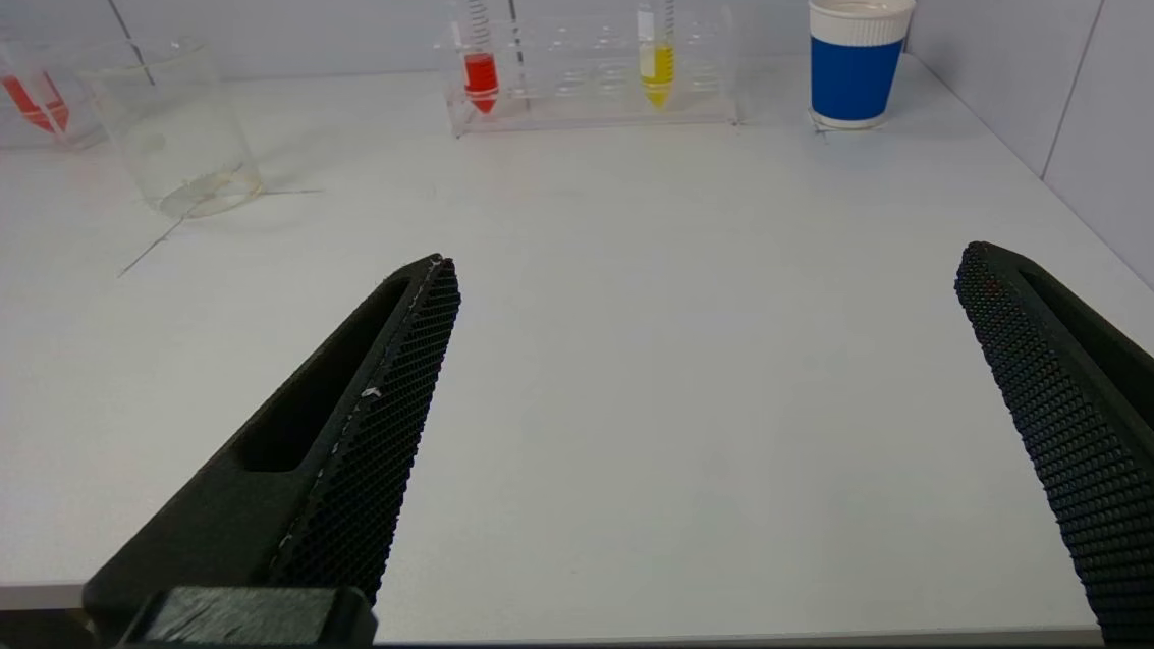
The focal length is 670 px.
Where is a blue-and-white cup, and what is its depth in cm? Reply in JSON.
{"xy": [853, 88], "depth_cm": 50.3}
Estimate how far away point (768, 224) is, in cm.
41.9
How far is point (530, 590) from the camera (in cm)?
23.1
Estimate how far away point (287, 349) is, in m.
0.341
